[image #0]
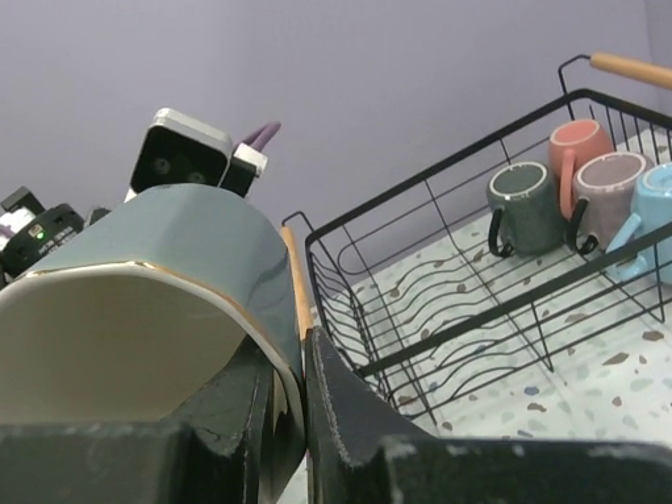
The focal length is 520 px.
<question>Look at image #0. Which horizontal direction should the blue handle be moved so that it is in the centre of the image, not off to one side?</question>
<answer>left</answer>
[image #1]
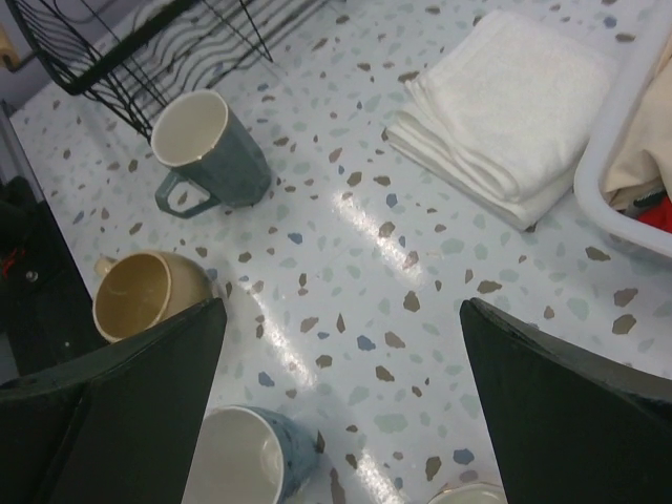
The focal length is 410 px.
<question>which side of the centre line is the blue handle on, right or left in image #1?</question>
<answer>left</answer>
